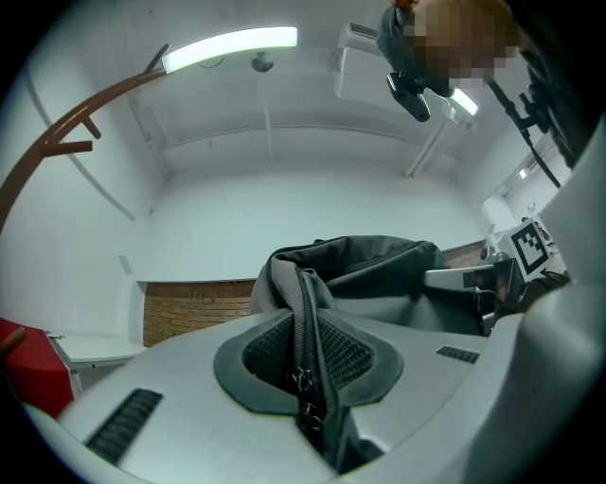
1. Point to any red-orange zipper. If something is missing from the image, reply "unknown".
unknown
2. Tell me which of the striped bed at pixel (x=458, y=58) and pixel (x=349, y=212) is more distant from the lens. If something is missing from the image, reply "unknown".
unknown
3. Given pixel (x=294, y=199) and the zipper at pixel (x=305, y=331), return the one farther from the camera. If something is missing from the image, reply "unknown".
pixel (x=294, y=199)
